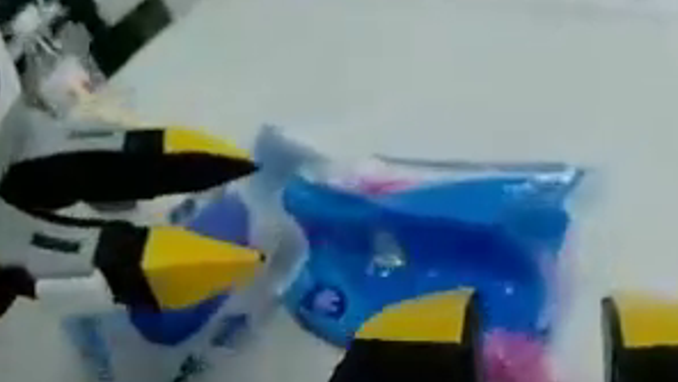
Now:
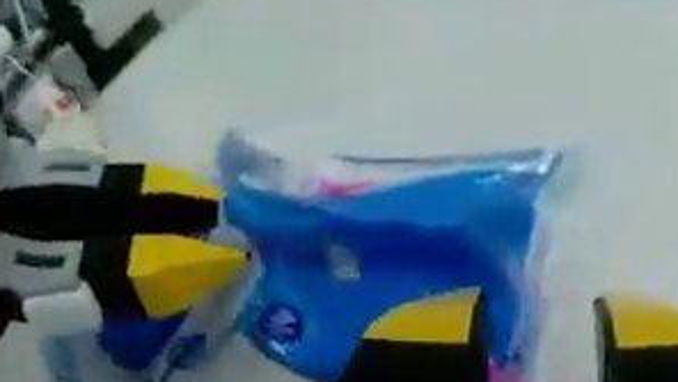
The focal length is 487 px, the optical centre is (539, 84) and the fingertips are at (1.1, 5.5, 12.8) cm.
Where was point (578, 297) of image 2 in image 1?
[597, 291]
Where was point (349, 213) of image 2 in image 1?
[394, 207]
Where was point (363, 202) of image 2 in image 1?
[404, 198]
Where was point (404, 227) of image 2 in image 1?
[446, 222]
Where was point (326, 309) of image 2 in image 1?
[367, 292]
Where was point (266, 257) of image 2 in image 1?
[314, 242]
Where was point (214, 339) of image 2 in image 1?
[256, 318]
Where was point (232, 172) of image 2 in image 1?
[274, 165]
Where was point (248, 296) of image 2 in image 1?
[295, 276]
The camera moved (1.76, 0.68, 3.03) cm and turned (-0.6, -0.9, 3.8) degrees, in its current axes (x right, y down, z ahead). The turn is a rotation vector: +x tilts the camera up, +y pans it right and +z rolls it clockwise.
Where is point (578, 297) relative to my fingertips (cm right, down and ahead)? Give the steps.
Same point in image 1: (597, 291)
Lens distortion: significant, but it mostly cancels in the depth
With the camera's turn undone = (597, 291) rotated by (0.6, 0.9, -3.8) degrees = (618, 281)
Shift in x = 618 - 578 = 40 px
Pixels from centre = 618 - 539 = 79 px
Depth = (focal length * move right - pixels from centre * move ahead) / shift = (487 * 1.76 - 79 * 3.03) / 40 = (857.12 - 239.37) / 40 = 617.75 / 40 = 15.4 cm
Right of the camera: about 1.3 cm
Down from the camera: about 7.3 cm
From the fingertips = (right, down, depth) - fingertips = (1.3, 7.3, 15.4) - (1.1, 5.5, 12.8) = (0.2, 1.8, 2.6) cm
If I closed now, would that point be between the fingertips? no
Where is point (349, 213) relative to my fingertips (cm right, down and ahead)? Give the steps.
Same point in image 1: (394, 207)
Lens distortion: too large to triangulate
Depth: about 15.0 cm
Right of the camera: about -6.4 cm
Down from the camera: about 4.3 cm
From the fingertips = (right, down, depth) - fingertips = (-6.4, 4.3, 15.0) - (1.1, 5.5, 12.8) = (-7.5, -1.2, 2.2) cm
If I closed now, would that point be between the fingertips? no
